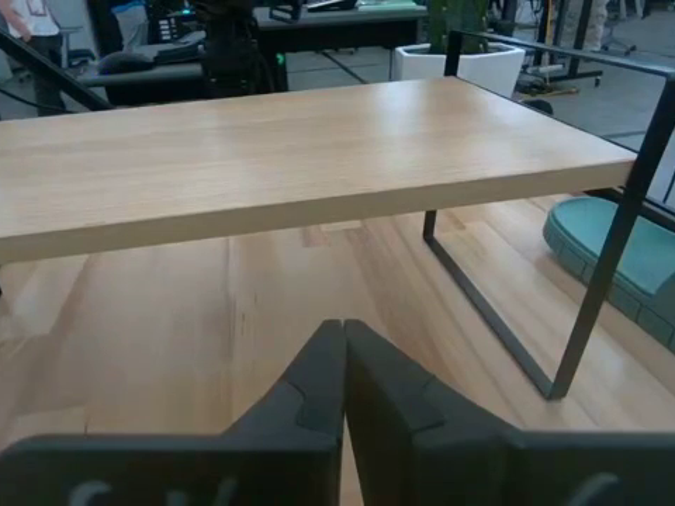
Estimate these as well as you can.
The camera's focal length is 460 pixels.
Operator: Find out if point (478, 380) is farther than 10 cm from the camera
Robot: Yes
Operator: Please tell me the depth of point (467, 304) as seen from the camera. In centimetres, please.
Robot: Roughly 35.5 cm from the viewpoint.
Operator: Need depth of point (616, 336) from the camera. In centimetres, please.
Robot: It's about 32.1 cm away.
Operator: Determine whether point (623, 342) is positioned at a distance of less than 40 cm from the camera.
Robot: Yes
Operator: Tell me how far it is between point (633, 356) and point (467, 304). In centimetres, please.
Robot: It comes to 10.8 cm.
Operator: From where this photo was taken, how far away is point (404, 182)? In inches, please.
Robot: Approximately 7.4 in.
